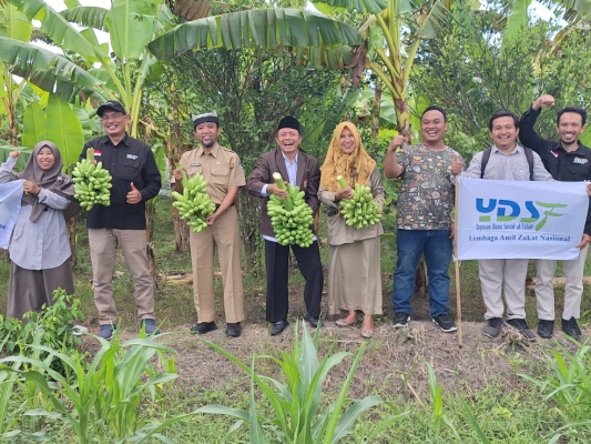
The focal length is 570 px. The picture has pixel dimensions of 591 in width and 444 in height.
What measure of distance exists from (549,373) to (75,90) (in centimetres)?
565

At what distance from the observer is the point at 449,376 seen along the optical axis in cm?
430

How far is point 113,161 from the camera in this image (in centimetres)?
476

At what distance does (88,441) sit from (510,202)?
357 cm

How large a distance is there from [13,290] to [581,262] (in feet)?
15.9

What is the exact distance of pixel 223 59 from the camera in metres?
5.74

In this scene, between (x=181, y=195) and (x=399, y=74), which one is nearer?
(x=181, y=195)

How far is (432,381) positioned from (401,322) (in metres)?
1.51

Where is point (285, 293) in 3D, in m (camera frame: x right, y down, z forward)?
(-0.09, 0.62, 4.94)

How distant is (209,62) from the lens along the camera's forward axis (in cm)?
573

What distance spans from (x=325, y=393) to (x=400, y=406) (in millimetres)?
542

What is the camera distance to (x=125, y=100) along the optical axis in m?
5.98

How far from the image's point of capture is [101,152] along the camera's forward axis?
475cm

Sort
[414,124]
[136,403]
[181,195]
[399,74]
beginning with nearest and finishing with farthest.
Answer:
[136,403] → [181,195] → [399,74] → [414,124]

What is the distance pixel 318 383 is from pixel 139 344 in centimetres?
109

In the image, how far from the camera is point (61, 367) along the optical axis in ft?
13.3

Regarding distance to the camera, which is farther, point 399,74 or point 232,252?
point 399,74

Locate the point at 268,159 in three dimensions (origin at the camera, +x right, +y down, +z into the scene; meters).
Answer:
(-0.23, -0.54, 4.87)

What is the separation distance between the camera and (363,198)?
183 inches

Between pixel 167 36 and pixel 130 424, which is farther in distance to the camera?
pixel 167 36

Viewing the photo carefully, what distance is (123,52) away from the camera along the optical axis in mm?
5723

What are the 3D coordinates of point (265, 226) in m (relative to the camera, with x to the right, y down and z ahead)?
(-0.26, 0.04, 4.89)

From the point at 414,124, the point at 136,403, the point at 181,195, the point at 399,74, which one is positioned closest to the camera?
the point at 136,403
